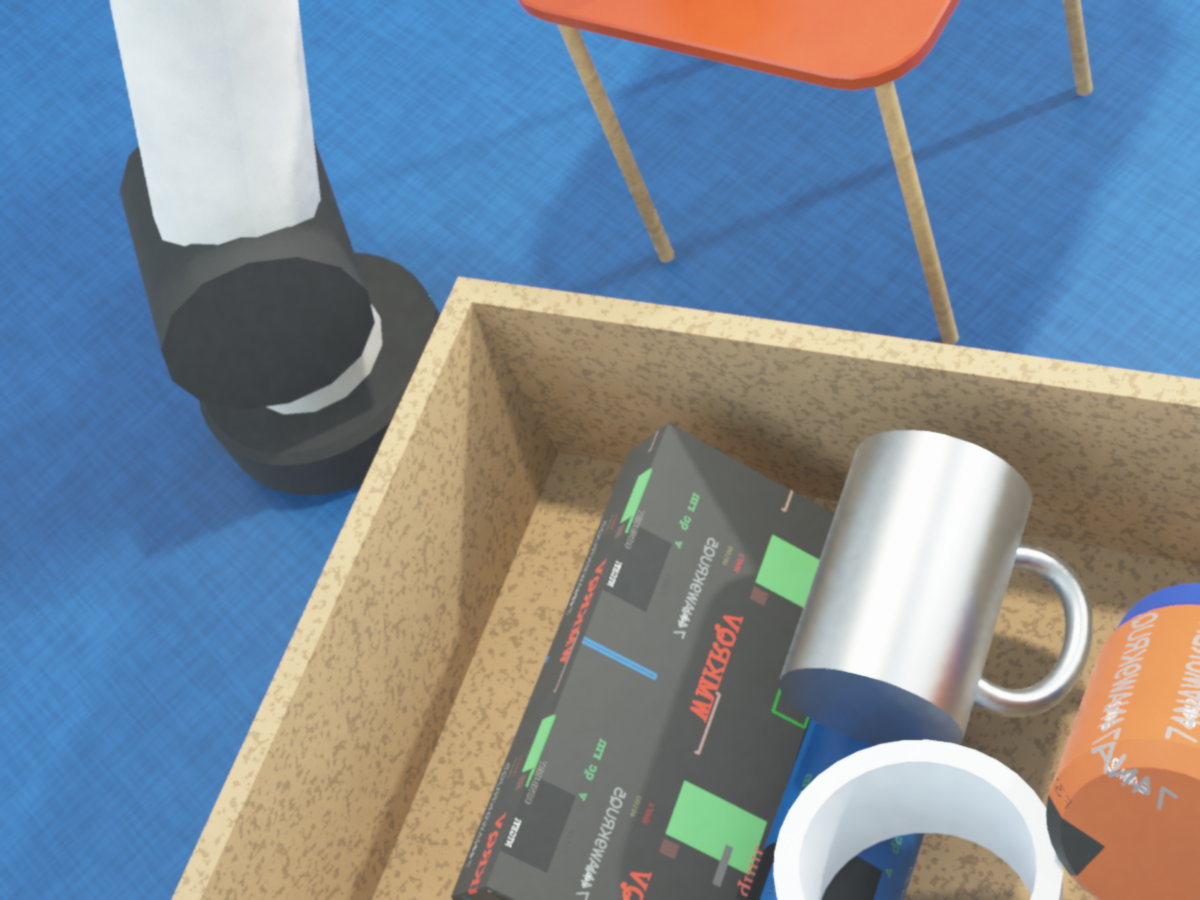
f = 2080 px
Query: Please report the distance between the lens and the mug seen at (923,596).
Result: around 0.707 m
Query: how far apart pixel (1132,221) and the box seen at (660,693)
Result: around 0.317 m
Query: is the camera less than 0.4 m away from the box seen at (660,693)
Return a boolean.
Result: false
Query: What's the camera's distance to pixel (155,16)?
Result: around 0.761 m
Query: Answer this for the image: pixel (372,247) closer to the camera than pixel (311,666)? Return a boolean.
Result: false
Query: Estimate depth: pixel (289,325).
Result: around 0.874 m
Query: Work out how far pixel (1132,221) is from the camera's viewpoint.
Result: around 0.913 m
